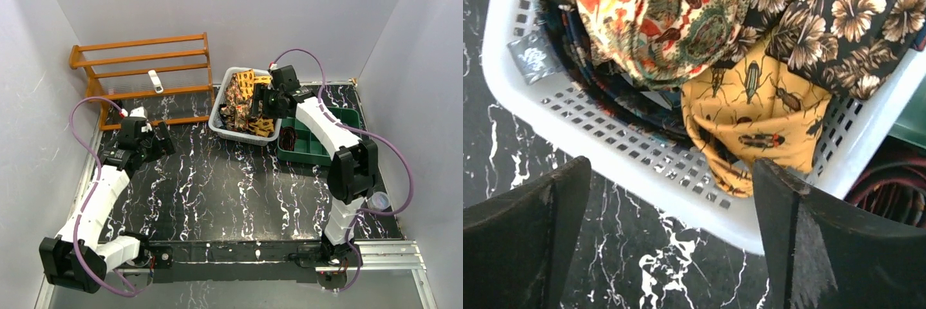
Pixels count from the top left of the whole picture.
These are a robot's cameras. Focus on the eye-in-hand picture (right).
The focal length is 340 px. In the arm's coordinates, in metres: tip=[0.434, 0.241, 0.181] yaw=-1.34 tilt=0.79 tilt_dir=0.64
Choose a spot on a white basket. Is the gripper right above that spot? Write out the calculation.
White basket: at (629, 177)
Spot straight below the gripper: (709, 139)
Offset right in the picture ≈ -0.055 m
Offset up in the picture ≈ -0.029 m
Picture right, in the arm's axes = (cos(yaw), sin(yaw)) = (cos(-1.34), sin(-1.34)) = (0.229, -0.973)
Picture up, in the arm's axes = (-sin(yaw), cos(yaw)) = (0.973, 0.229)
Move = offset right × picture right + offset up × picture up = -0.055 × (0.229, -0.973) + (-0.029) × (0.973, 0.229) = (-0.041, 0.047) m
Target = tip + move = (0.434, 0.241) + (-0.041, 0.047) = (0.393, 0.288) m
Distance to move = √((-0.041)² + 0.047²) = 0.062 m
Lined up (within 0.02 m)? 0.062 ≥ 0.02, so no
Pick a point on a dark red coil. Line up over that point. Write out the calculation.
Dark red coil: at (909, 184)
Spot straight below the gripper: (709, 139)
Offset right in the picture ≈ 0.109 m
Offset up in the picture ≈ -0.021 m
Picture right, in the arm's axes = (cos(yaw), sin(yaw)) = (cos(-1.34), sin(-1.34)) = (0.229, -0.973)
Picture up, in the arm's axes = (-sin(yaw), cos(yaw)) = (0.973, 0.229)
Move = offset right × picture right + offset up × picture up = 0.109 × (0.229, -0.973) + (-0.021) × (0.973, 0.229) = (0.005, -0.111) m
Target = tip + move = (0.434, 0.241) + (0.005, -0.111) = (0.439, 0.130) m
Distance to move = √(0.005² + (-0.111)²) = 0.111 m
Lined up before the move (within 0.02 m)? 0.111 ≥ 0.02, so no
